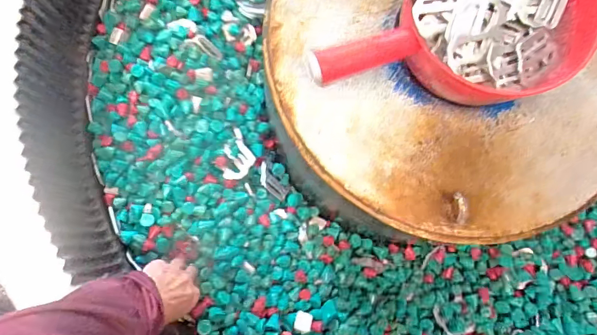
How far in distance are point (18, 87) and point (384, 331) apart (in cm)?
52.7

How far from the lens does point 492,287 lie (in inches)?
22.64

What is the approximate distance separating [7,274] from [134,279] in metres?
0.127

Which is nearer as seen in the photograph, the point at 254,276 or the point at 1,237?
the point at 1,237

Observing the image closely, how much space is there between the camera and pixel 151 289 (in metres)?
0.404

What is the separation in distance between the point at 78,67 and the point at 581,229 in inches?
29.65

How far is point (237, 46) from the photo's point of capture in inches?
24.11

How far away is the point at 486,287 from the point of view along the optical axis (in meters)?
0.572

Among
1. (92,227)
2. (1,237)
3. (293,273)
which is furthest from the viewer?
(293,273)

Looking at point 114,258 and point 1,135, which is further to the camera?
point 114,258

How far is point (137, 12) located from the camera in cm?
58.0

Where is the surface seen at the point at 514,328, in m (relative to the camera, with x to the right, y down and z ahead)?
(0.295, 0.221, 0.548)

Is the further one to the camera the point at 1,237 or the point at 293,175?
the point at 293,175

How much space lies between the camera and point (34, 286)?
399 mm

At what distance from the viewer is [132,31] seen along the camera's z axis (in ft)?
1.873

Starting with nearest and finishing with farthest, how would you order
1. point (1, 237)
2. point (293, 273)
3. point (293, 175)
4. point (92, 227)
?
point (1, 237) → point (92, 227) → point (293, 273) → point (293, 175)

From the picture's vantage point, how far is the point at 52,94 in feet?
1.654

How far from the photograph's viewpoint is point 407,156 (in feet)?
1.416

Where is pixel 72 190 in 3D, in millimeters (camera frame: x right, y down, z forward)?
(-280, 28, 502)

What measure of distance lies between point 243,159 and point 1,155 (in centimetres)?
27.6

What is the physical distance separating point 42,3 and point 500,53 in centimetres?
50.2

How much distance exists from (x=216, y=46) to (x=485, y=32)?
0.380m

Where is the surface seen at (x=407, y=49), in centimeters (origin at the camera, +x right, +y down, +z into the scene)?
(9.8, -10.6, 36.2)
